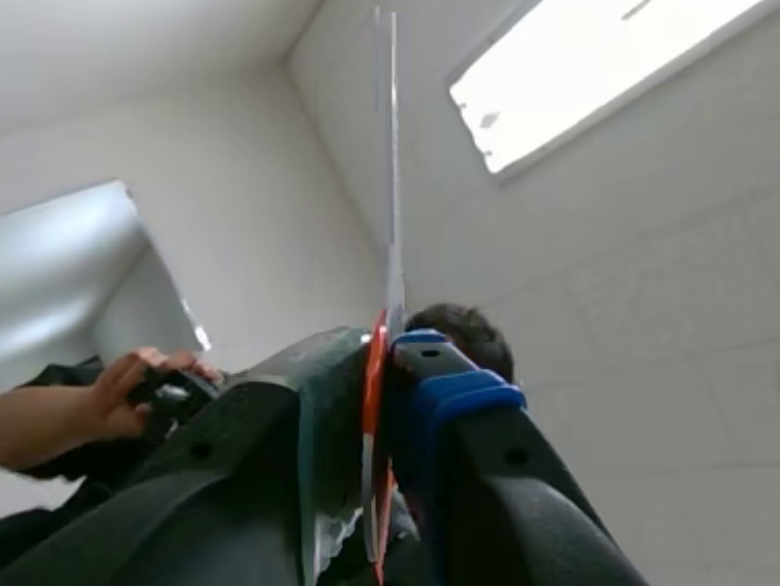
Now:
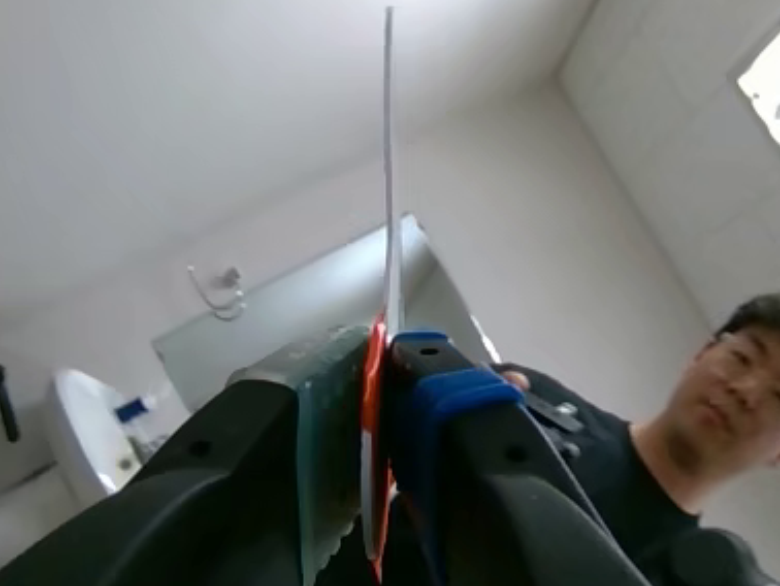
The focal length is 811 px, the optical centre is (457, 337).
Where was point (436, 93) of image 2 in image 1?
[154, 56]
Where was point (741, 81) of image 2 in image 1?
[453, 90]
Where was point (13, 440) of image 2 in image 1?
out of view
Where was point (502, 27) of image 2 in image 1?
[229, 0]
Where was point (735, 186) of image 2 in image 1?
[443, 188]
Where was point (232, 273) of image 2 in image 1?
out of view
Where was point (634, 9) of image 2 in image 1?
[362, 6]
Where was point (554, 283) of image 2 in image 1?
[266, 267]
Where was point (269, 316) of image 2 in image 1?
out of view
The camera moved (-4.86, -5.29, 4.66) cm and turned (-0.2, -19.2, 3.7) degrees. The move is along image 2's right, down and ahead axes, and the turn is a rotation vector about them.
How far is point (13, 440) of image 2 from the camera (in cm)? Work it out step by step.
Same point in image 1: out of view, so can't triangulate
Depth by eye ≈ 226.0 cm
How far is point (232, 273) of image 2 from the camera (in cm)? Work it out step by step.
Same point in image 1: out of view, so can't triangulate
Depth by eye ≈ 248.7 cm
